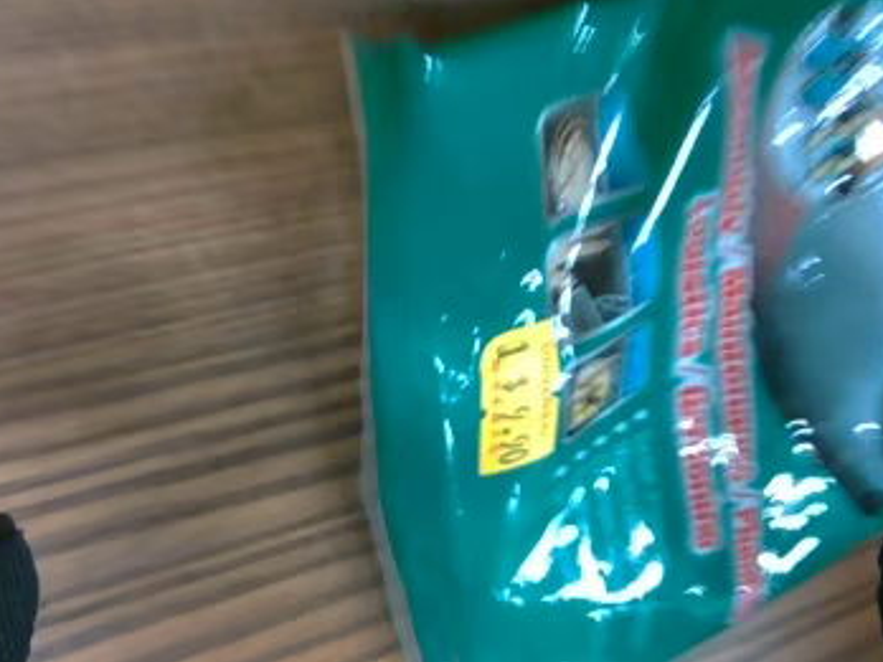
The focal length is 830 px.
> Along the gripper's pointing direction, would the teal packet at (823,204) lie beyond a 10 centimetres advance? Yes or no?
no
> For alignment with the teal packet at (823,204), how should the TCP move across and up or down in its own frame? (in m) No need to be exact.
0.06 metres right; 0.02 metres up
